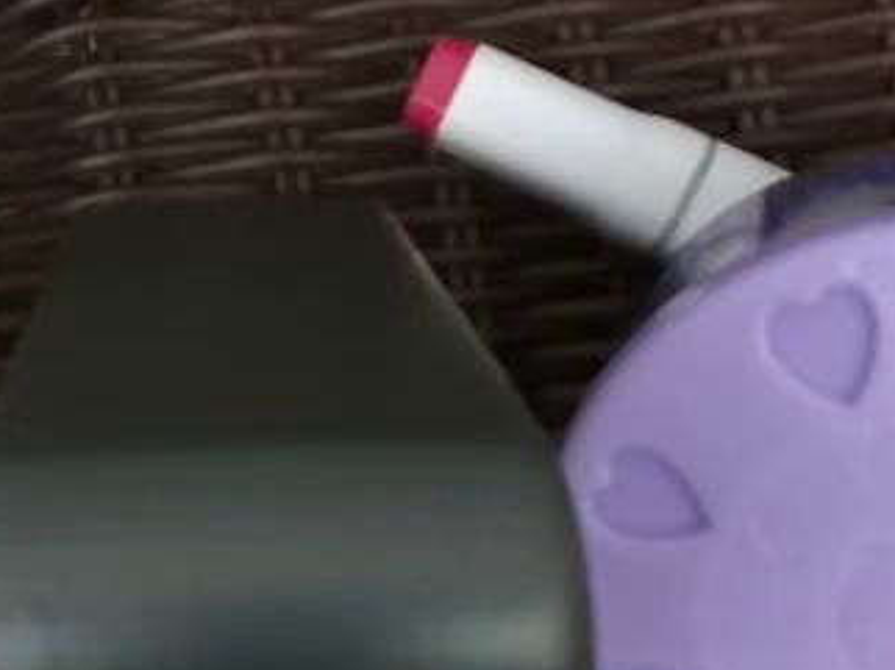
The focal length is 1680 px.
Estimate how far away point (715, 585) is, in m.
0.168
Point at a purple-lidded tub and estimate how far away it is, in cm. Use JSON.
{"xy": [876, 610], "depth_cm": 16.4}
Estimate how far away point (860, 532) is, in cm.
16.4
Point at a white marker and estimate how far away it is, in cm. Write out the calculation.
Location: (571, 148)
Endpoints: (565, 208), (612, 101)
Size in pixels = √((612 − 565)² + (208 − 101)²) = 117 px
Actual size ≈ 1.5 cm
Depth = focal length × actual size ÷ size in pixels = 1680 × 1.5 ÷ 117 = 21.5 cm
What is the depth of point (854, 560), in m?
0.164
